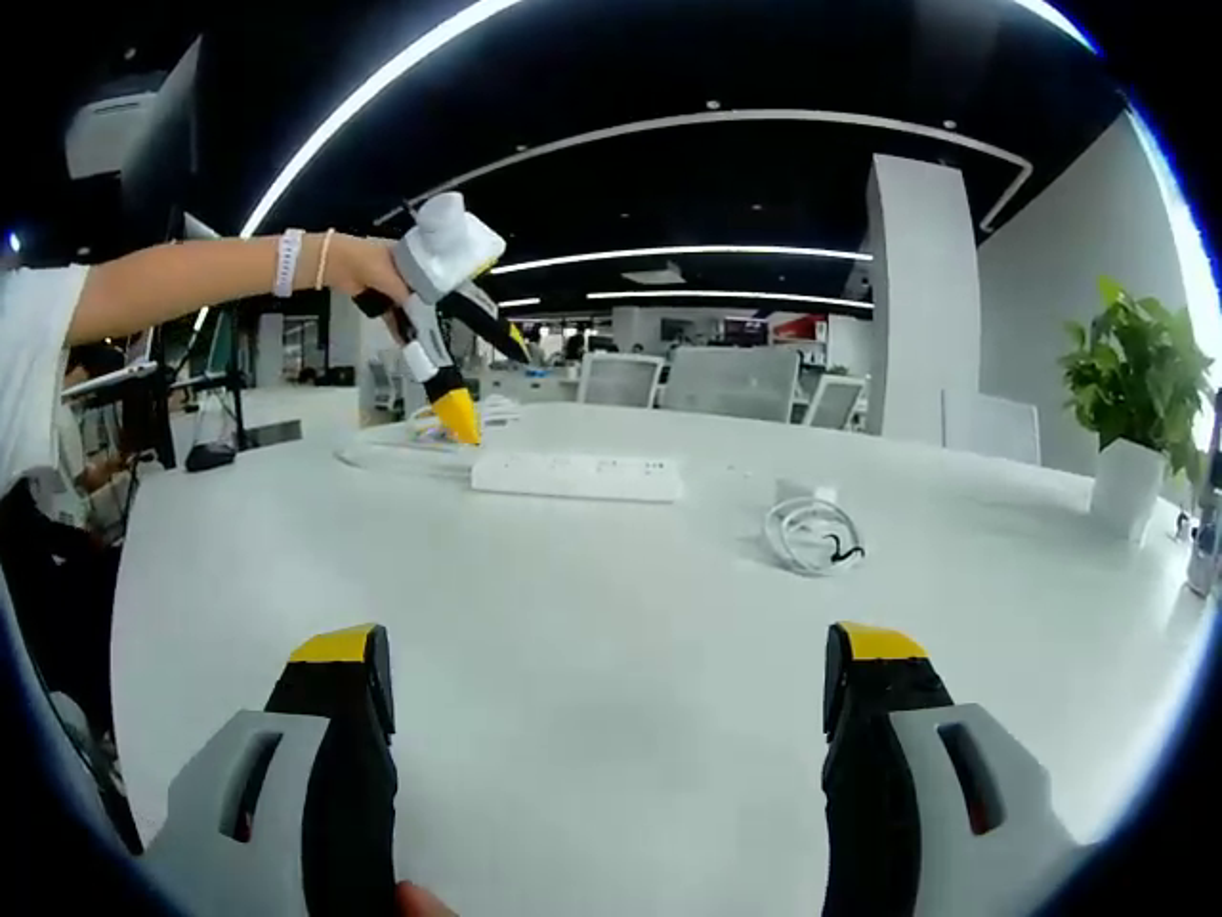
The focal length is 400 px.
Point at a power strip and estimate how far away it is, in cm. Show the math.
Location: (503, 472)
Edge pixels: (472, 470), (680, 482)
Span in pixels = sqrt((680 - 472)^2 + (482 - 470)^2) = 208 px
True span: about 20.0 cm
Distance = focal length * true span / span in pixels = 400 * 20.0 / 208 = 38.5 cm
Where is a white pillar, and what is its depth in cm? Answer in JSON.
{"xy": [923, 234], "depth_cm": 165.7}
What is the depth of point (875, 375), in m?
2.308
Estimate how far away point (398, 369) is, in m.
3.605
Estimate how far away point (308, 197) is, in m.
2.480
